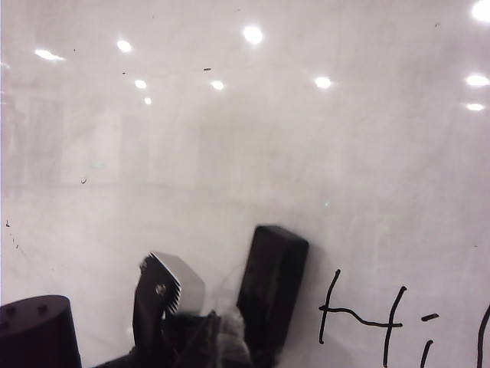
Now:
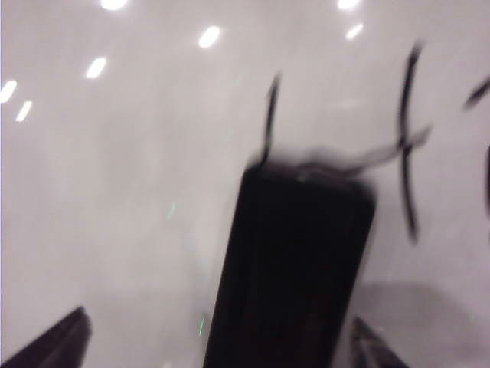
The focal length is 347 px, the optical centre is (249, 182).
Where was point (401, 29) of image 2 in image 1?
[407, 278]
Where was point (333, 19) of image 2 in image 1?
[379, 259]
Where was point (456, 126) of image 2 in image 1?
[420, 330]
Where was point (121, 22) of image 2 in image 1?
[283, 212]
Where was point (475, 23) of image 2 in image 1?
[439, 291]
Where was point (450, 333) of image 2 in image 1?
out of view
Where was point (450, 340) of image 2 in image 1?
out of view
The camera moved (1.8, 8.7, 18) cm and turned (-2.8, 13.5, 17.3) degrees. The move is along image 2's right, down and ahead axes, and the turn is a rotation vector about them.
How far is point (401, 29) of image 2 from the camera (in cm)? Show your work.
Match in image 1: (407, 278)
Lens distortion: small
With the camera's turn undone = (407, 278) rotated by (2.8, -13.5, -17.3) degrees = (333, 218)
Shift in y = 218 - 29 = 189 px
Pixels from centre = 218 - 182 = 36 px
Depth = (focal length * move down - pixels from centre * move ahead) / shift = (347 * 8.7 - 36 * 18) / 189 = (3018.9 - 648) / 189 = 2370.9 / 189 = 12.5 cm
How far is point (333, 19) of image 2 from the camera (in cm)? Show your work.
Match in image 1: (379, 259)
Lens distortion: small
With the camera's turn undone = (379, 259) rotated by (2.8, -13.5, -17.3) degrees = (305, 210)
Shift in y = 210 - 19 = 191 px
Pixels from centre = 210 - 182 = 28 px
Depth = (focal length * move down - pixels from centre * move ahead) / shift = (347 * 8.7 - 28 * 18) / 191 = (3018.9 - 504) / 191 = 2514.9 / 191 = 13.2 cm
